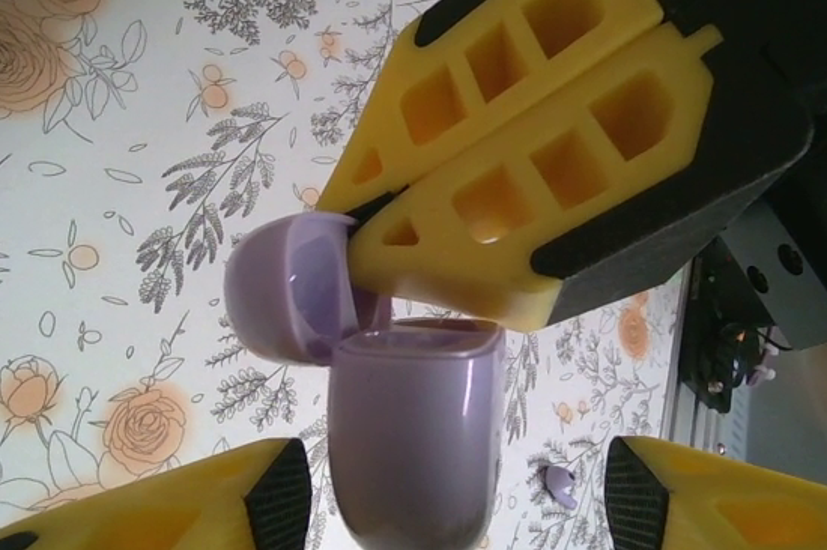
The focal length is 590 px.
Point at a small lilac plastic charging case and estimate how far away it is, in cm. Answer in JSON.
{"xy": [414, 383], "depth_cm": 6.6}
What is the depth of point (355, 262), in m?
0.09
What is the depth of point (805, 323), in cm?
11.6
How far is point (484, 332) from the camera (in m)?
0.08
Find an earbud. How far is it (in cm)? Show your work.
Location: (560, 481)
Opposite edges: (559, 465), (561, 503)
Apparent size = √((561 − 559)² + (503 − 465)²) = 38 px
Physical size ≈ 2.1 cm
Distance = focal length × physical size / apparent size = 590 × 2.1 / 38 = 32.6 cm
